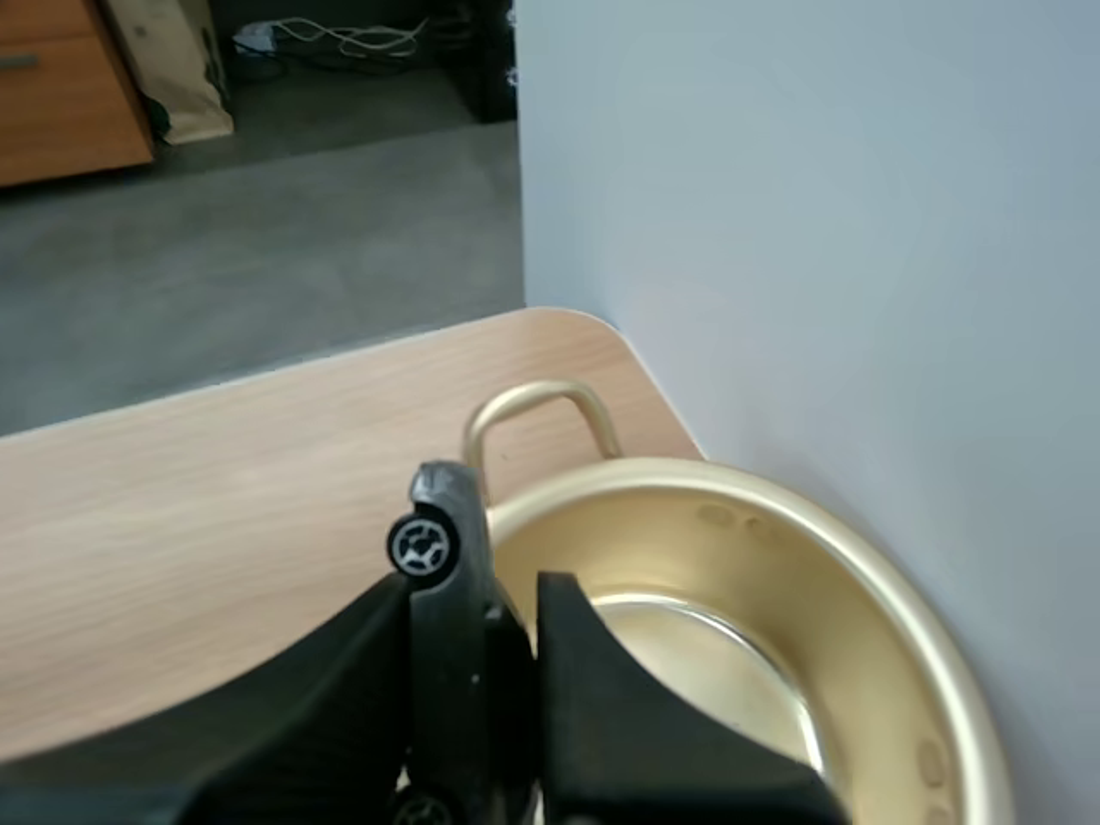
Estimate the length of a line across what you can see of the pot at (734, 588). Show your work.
Real span ≈ 17.2 cm
Edge pixels: (465, 444), (1005, 764)
Span in pixels = √((1005 − 465)² + (764 − 444)²) = 628 px
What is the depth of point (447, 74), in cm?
217.3
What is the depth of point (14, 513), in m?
0.29
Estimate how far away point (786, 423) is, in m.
0.26
